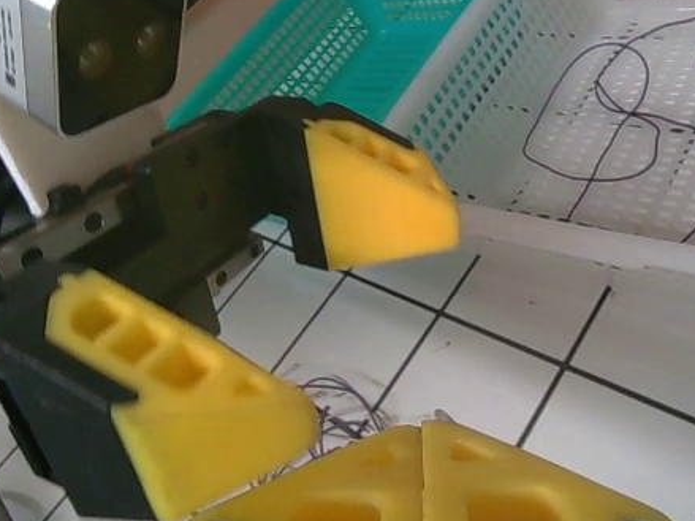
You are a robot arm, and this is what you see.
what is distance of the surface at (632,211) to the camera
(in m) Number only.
0.400
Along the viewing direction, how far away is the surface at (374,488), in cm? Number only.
7.3
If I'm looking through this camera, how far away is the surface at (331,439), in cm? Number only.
42.1
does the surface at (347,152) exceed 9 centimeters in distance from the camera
Yes
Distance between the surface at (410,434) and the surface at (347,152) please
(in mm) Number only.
137
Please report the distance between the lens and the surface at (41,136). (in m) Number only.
0.177
